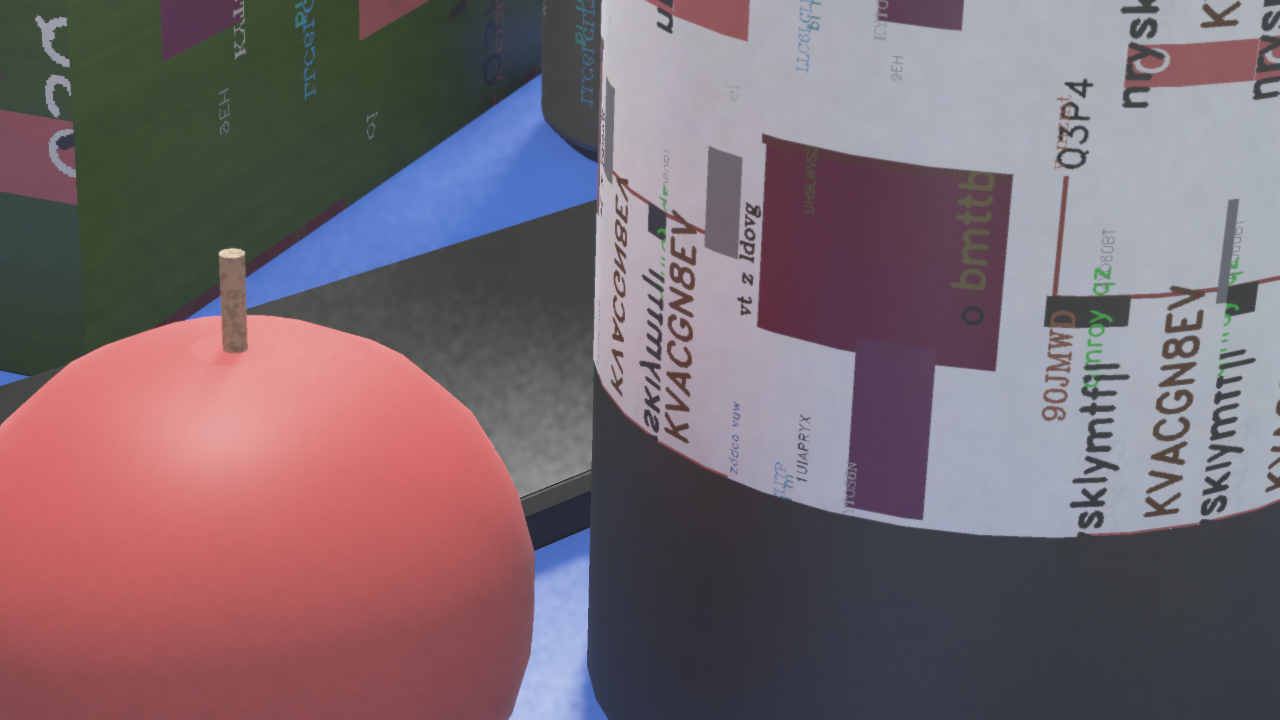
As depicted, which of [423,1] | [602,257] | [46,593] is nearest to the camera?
[46,593]

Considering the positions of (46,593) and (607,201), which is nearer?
(46,593)

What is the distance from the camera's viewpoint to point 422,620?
0.258 meters

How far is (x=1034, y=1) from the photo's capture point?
24.8 centimetres

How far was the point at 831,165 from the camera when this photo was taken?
0.261 metres

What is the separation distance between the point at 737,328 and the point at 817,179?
2.0 cm

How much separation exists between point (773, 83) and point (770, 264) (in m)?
0.019

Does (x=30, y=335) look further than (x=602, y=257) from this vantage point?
Yes

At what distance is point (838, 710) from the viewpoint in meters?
0.283

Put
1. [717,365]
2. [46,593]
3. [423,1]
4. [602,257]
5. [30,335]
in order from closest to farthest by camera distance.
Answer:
1. [46,593]
2. [717,365]
3. [602,257]
4. [30,335]
5. [423,1]

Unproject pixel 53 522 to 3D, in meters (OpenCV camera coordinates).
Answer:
(-0.055, 0.015, 0.255)

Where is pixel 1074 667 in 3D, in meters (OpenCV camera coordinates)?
(0.044, 0.031, 0.277)

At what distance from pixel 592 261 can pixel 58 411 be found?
165 mm

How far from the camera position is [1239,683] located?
0.940 feet

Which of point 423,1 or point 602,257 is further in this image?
point 423,1

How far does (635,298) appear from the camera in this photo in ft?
0.941

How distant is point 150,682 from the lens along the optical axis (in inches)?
9.87

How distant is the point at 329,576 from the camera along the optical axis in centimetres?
25.3

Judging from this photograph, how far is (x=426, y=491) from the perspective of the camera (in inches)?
10.30

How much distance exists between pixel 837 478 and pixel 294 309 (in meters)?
0.147

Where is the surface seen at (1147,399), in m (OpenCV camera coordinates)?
(0.050, 0.004, 0.266)

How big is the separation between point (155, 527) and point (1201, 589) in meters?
0.106

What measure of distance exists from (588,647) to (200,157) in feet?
0.410
